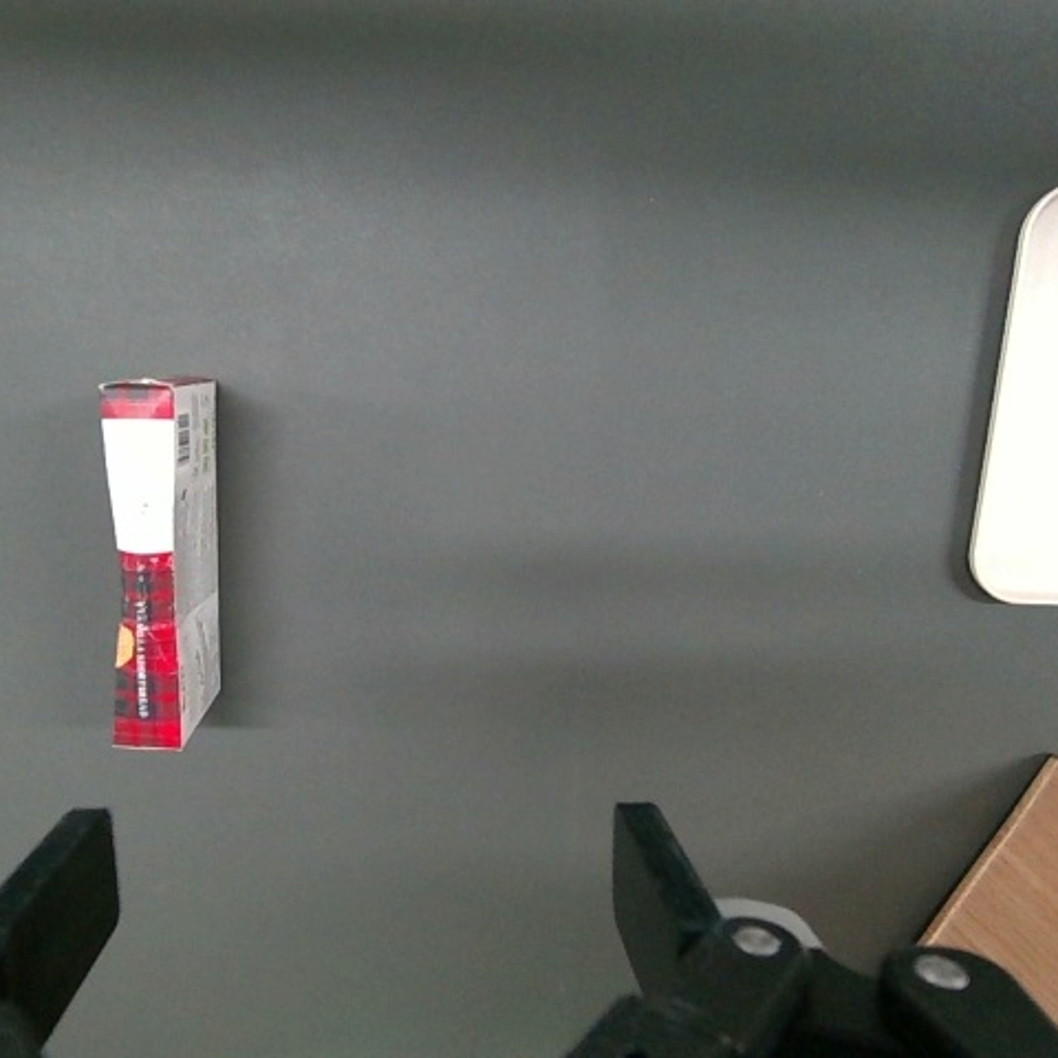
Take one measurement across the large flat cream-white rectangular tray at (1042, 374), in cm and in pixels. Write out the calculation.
Actual size ≈ 25.0 cm
Endpoints: (1042, 199), (1042, 605)
Size in the image = 605 - 199 = 406 px
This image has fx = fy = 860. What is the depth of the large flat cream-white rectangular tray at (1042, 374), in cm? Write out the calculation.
Distance from the camera = focal length * actual size / size in the image = 860 * 25.0 / 406 = 53.0 cm
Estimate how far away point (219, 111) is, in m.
0.491
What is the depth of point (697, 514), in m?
0.540
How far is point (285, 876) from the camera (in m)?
0.587
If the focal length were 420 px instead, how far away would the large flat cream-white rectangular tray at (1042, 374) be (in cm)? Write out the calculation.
Distance from the camera = focal length * actual size / size in the image = 420 * 25.0 / 406 = 25.9 cm
